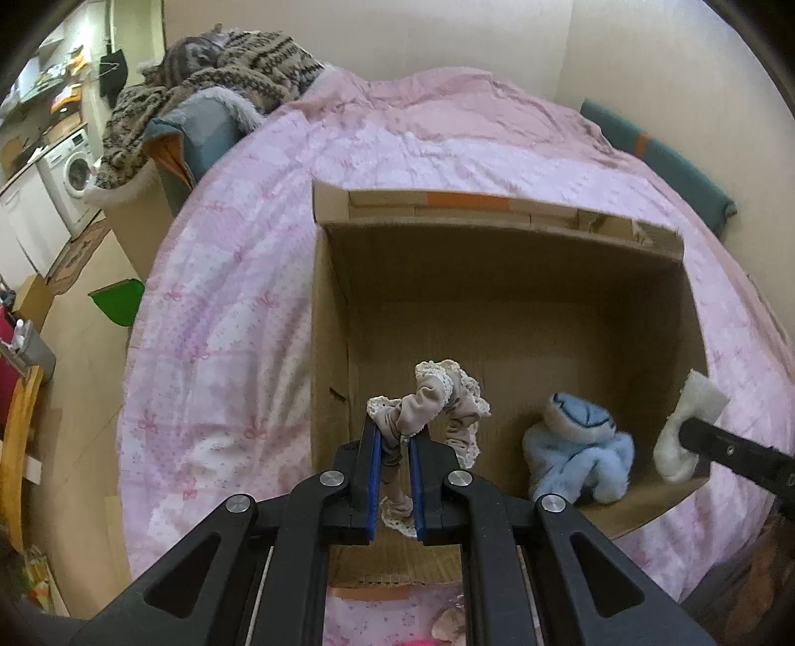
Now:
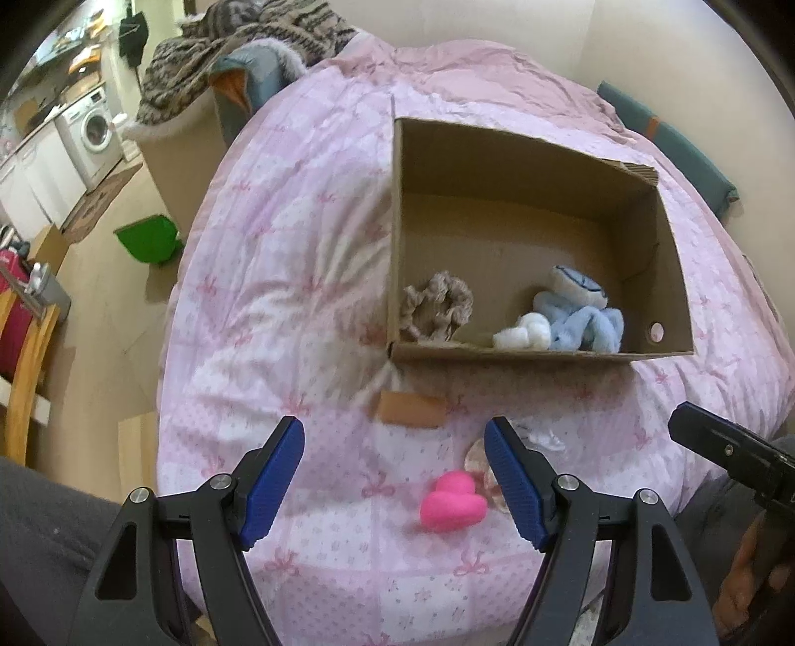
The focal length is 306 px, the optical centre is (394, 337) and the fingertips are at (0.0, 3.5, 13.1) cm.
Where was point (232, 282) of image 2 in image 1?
[173, 417]
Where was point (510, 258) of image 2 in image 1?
[493, 381]
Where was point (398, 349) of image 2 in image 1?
[346, 568]
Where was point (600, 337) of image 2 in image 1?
[605, 484]
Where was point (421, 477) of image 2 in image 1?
[385, 641]
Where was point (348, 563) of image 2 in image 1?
out of view
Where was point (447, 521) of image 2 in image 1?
out of view
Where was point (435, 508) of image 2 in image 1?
out of view
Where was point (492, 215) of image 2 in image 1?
[469, 323]
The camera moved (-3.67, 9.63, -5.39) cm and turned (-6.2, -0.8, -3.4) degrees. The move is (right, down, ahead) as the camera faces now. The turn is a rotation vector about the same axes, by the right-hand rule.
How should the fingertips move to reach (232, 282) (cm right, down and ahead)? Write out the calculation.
Same point in image 1: (173, 417)
Lens distortion: too large to triangulate
Estimated depth ≈ 28.4 cm
Right of the camera ≈ -16.9 cm
Down from the camera ≈ -5.8 cm
From the fingertips = (right, down, depth) - fingertips = (-16.9, -5.8, 28.4) - (0.0, 3.5, 13.1) = (-16.9, -9.3, 15.3) cm
Is that point where the fingertips would close? no
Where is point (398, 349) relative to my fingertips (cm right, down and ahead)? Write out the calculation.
Same point in image 1: (346, 568)
Lens distortion: too large to triangulate
Estimated depth ≈ 19.4 cm
Right of the camera = (x - centre x) · depth / focal length = (398 - 394) · 19.4 / 306 = 0.3 cm
Down from the camera = (y - centre y) · depth / focal length = (349 - 337) · 19.4 / 306 = 0.8 cm
From the fingertips = (right, down, depth) - fingertips = (0.3, 0.8, 19.4) - (0.0, 3.5, 13.1) = (0.3, -2.7, 6.3) cm
Is that point where the fingertips would close? no
